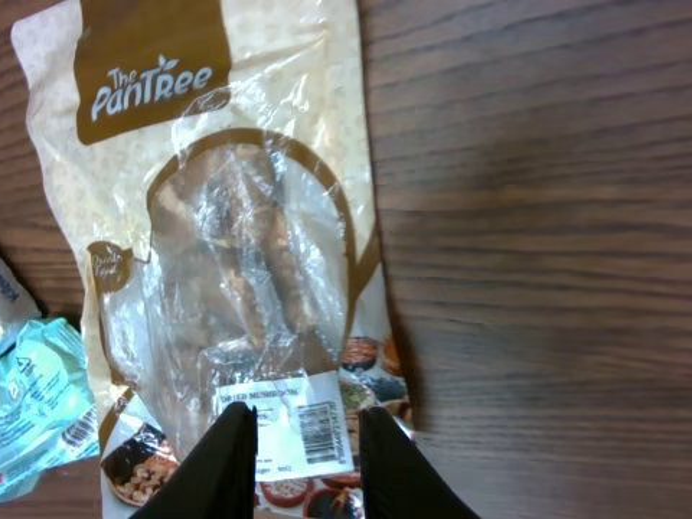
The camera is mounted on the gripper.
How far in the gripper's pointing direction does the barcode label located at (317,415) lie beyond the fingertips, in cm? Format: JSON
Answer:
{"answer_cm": 6.4}
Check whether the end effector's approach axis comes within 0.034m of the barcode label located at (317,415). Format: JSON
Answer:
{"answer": false}
